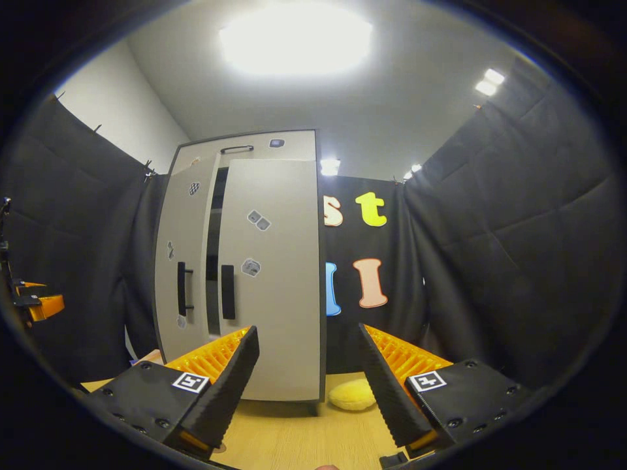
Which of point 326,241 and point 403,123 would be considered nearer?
point 326,241

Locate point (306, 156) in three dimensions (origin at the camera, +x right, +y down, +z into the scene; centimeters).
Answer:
(-2.1, -29.5, 64.6)

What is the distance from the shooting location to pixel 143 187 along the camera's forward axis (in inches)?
44.60

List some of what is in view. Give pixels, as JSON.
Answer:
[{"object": "yellow plush", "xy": [351, 397]}]

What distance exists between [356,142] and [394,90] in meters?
1.00

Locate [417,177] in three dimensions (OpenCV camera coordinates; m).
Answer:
(0.685, -0.428, 1.212)

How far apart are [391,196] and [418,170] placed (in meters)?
0.28

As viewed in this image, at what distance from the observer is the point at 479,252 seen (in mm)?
704

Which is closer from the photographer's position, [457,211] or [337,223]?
[457,211]

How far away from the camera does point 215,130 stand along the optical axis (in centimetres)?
224.8

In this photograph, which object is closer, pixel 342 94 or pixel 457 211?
pixel 457 211

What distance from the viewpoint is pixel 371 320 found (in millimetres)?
1028

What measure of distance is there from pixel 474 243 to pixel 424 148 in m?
2.21

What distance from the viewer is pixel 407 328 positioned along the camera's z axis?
1.00m

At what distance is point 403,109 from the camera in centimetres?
170.8

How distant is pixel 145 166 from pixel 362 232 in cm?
171.5

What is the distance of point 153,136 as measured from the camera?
1.52m

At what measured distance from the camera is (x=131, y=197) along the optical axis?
1.01m
